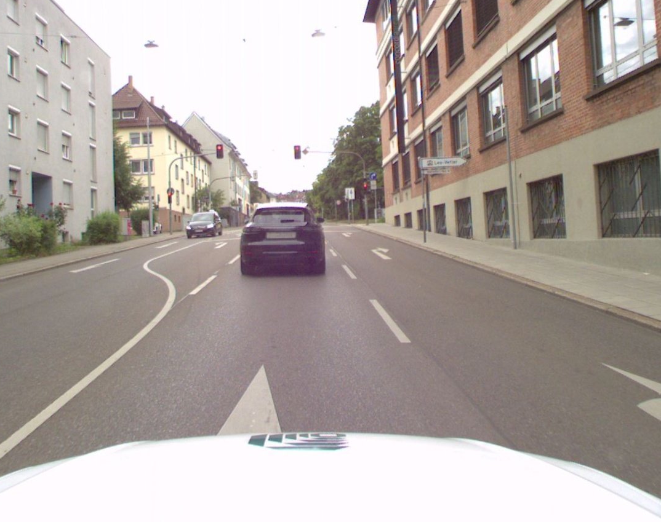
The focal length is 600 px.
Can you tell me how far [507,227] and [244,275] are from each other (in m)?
9.93

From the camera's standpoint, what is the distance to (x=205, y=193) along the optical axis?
75.8 m

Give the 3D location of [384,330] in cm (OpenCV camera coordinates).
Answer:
(62, 81, 744)

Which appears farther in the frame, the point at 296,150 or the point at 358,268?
the point at 296,150

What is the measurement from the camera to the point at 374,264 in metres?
15.9

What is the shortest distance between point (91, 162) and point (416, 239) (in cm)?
2325

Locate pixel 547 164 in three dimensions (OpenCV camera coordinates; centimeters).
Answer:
(553, -251, 1569)

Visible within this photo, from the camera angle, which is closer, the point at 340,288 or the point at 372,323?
the point at 372,323

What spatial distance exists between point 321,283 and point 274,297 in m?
2.10

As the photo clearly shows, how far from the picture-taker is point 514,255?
625 inches

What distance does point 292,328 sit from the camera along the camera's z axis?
760 centimetres

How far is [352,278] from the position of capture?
1298 cm

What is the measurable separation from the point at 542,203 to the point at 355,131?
50.9 metres

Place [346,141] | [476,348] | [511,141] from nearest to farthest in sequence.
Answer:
1. [476,348]
2. [511,141]
3. [346,141]

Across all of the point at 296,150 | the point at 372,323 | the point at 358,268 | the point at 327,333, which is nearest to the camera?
the point at 327,333

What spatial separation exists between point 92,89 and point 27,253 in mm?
18214

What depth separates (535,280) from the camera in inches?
456

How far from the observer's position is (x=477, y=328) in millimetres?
7550

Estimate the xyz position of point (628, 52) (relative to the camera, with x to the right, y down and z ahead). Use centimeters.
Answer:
(697, -489, 1423)

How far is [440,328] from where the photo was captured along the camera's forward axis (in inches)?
299

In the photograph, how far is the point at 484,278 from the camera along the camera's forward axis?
1268cm

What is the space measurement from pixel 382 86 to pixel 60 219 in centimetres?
2525

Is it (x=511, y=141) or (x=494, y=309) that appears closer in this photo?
(x=494, y=309)
